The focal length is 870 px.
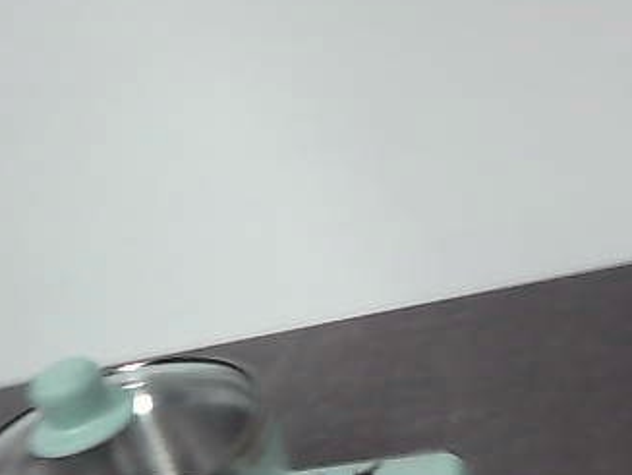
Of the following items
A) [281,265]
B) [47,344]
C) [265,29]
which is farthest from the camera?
[47,344]

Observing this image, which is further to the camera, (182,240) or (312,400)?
(182,240)

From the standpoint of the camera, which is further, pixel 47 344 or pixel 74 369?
pixel 47 344

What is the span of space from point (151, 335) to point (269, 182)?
0.686 ft

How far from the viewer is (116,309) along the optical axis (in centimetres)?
86.5

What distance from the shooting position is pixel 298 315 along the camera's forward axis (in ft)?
2.722

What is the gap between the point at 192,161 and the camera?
0.790m

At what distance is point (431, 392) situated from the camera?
0.641 m

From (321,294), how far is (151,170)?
7.58 inches

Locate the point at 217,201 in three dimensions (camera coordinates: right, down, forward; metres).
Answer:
(-0.090, -0.032, 0.801)

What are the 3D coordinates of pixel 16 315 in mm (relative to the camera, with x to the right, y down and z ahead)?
(-304, 80, 891)

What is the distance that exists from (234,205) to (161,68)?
0.441 feet

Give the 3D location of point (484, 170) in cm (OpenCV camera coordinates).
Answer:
(14.3, -5.6, 74.0)

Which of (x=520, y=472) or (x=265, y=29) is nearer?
(x=520, y=472)

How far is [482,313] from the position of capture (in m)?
0.738

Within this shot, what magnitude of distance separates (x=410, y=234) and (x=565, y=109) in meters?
0.169

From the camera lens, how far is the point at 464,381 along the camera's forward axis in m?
0.641

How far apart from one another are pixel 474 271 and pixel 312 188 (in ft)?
0.535

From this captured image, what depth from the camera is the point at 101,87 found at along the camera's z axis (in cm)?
78.1

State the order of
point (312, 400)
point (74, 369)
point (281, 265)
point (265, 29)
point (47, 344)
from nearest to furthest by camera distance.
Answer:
point (74, 369) < point (312, 400) < point (265, 29) < point (281, 265) < point (47, 344)

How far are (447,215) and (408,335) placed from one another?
4.37 inches

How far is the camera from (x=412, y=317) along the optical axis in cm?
77.2

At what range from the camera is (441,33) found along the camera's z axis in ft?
2.315
